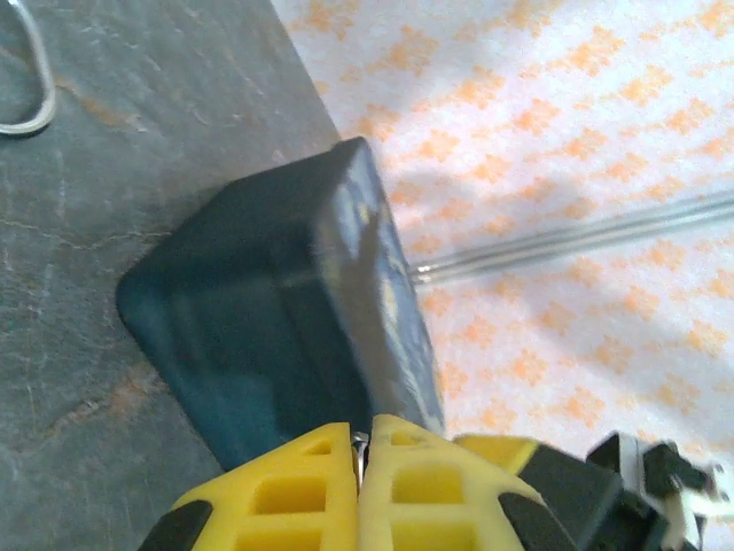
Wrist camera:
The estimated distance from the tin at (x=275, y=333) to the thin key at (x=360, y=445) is 68mm.
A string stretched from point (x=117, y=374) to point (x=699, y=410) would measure 729mm.
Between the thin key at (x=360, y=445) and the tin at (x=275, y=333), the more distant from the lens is the tin.
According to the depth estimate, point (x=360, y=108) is 523mm from the camera.
